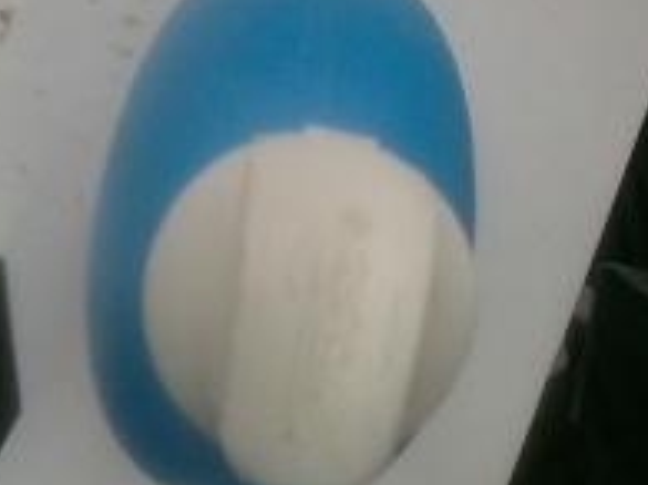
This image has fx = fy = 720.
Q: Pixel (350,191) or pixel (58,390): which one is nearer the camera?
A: Pixel (350,191).
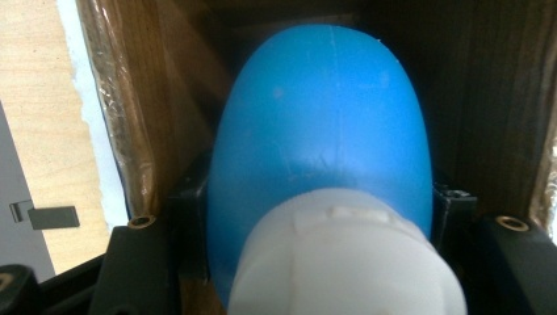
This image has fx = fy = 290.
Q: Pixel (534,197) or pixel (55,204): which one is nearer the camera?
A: Pixel (534,197).
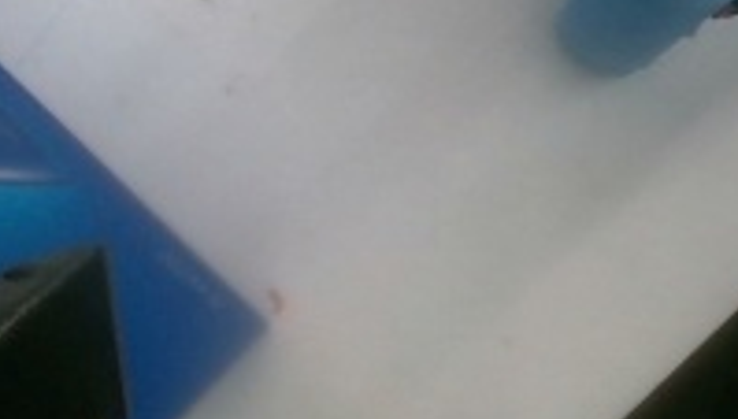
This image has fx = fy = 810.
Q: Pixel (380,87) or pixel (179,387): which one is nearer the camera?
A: Pixel (179,387).
